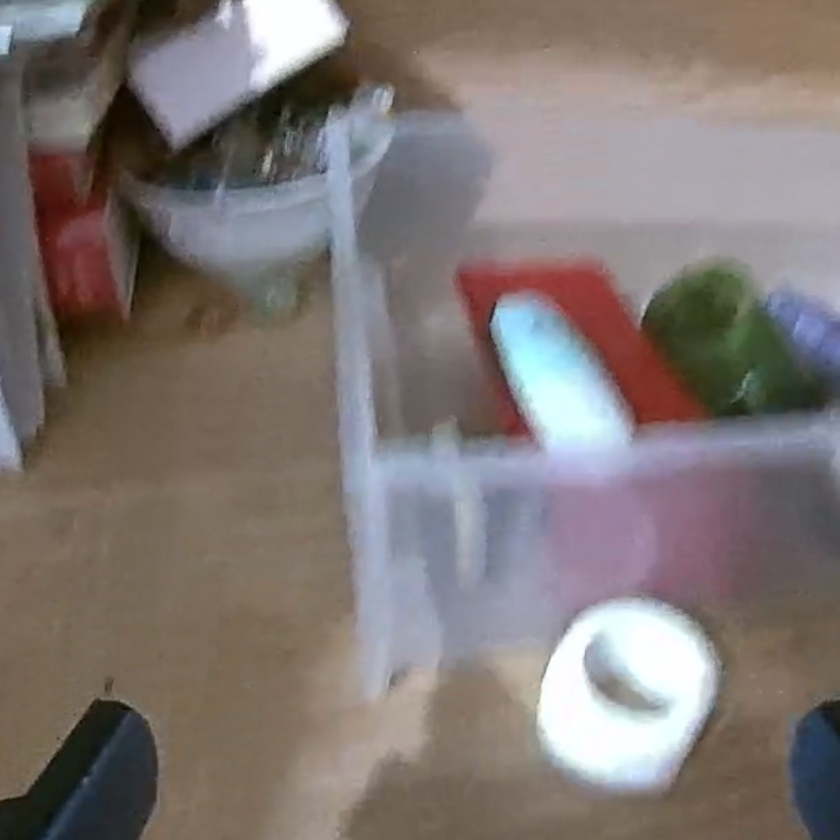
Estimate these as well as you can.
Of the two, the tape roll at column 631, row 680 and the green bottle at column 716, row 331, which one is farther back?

The green bottle.

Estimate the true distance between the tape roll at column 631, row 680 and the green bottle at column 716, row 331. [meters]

0.114 m.

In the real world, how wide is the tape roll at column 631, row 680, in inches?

1.5 in.

